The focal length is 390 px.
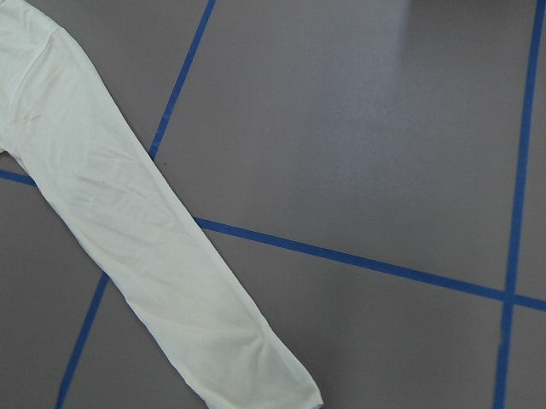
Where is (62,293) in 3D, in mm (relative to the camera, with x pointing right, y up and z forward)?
(-226, -97, 421)

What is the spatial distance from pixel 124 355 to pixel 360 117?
0.358 m

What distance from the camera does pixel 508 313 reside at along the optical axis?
375 mm

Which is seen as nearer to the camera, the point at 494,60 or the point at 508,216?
the point at 508,216

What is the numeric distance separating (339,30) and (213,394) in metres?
0.433

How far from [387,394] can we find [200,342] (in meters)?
0.184

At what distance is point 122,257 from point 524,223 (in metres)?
0.419

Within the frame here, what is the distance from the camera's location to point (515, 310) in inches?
14.80

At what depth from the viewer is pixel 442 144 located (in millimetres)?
431

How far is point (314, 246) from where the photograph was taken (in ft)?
1.349

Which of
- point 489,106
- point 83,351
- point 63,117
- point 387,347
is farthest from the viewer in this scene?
point 63,117

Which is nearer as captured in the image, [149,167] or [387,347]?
[387,347]

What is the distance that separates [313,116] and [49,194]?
0.319m

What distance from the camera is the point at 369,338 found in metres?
0.380

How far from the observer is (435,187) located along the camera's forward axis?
418mm

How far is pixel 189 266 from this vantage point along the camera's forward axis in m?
0.415

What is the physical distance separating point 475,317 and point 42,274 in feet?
1.474

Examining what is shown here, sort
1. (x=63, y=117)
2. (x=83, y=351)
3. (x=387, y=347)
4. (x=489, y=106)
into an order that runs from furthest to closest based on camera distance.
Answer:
(x=63, y=117) → (x=489, y=106) → (x=83, y=351) → (x=387, y=347)

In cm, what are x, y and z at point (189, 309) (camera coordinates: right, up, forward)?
(-8.6, -10.9, 40.2)

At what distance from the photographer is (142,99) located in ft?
1.584

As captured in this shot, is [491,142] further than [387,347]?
Yes

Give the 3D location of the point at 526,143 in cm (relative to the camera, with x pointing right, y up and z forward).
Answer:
(27.2, 6.4, 42.3)

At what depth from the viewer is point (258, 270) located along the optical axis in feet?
1.344
